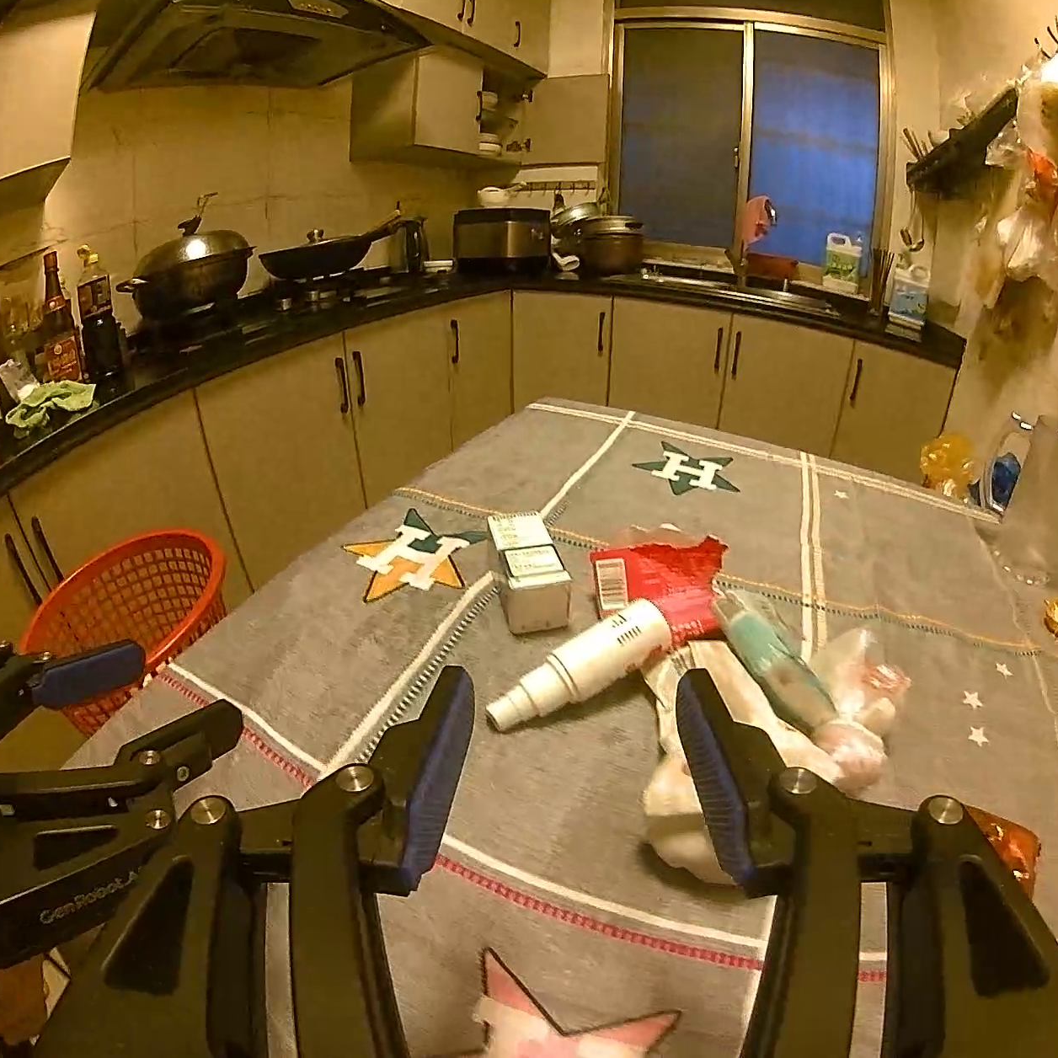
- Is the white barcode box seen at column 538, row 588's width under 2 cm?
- No.
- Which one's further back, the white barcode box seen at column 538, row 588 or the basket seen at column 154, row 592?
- The basket, by depth.
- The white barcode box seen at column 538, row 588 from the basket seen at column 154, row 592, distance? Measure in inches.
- It comes to 14.8 in.
